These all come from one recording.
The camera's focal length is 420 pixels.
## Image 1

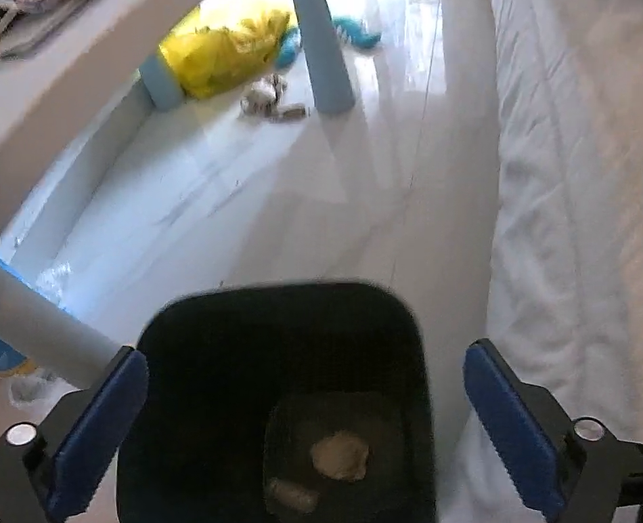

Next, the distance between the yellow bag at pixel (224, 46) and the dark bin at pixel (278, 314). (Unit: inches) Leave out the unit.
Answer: 31.1
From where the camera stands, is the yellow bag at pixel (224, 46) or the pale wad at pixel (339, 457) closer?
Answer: pale wad
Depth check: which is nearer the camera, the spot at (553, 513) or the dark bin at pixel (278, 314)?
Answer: spot at (553, 513)
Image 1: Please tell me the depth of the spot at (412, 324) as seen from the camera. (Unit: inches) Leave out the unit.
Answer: 10.6
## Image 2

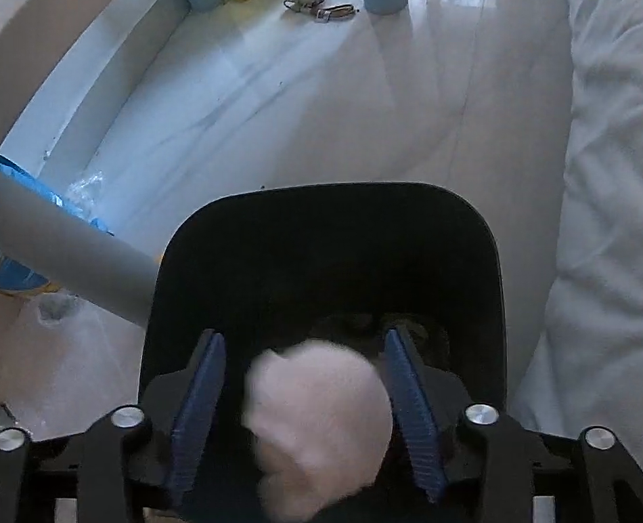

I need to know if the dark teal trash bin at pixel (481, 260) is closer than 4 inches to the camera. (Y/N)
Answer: N
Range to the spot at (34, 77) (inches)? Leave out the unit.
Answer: 7.0
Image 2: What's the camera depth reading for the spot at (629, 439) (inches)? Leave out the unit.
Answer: 4.0
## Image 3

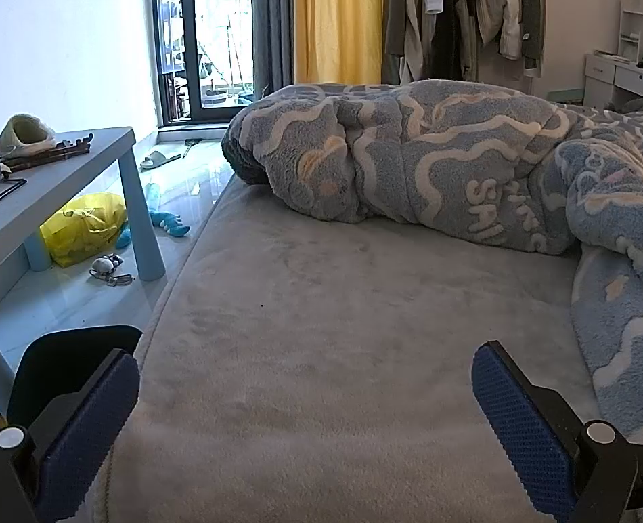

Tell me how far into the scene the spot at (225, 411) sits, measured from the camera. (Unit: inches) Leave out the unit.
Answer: 11.4
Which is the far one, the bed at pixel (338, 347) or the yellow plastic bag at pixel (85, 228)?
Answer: yellow plastic bag
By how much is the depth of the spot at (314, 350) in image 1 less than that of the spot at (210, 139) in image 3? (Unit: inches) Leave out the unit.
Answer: 77.0
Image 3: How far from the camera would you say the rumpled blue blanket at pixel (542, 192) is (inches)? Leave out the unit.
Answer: 20.2
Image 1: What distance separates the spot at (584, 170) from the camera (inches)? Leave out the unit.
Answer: 6.7
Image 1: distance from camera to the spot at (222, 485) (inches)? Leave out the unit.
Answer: 16.2
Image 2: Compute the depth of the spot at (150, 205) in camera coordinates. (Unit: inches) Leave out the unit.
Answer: 26.4
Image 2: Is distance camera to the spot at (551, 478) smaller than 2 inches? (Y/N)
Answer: N
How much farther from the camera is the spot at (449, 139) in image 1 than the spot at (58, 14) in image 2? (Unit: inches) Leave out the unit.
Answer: 21.8
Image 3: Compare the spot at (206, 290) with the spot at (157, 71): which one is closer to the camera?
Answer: spot at (206, 290)
